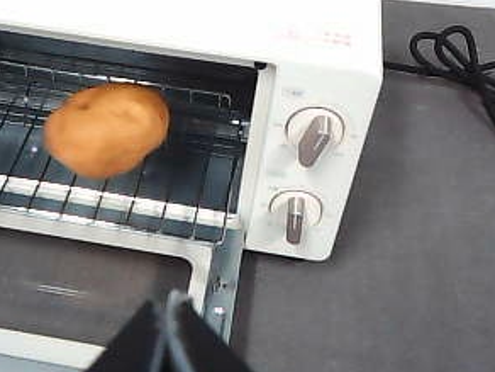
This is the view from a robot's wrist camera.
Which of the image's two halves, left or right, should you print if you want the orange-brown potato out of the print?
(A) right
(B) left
A
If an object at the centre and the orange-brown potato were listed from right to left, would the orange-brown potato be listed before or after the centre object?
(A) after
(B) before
A
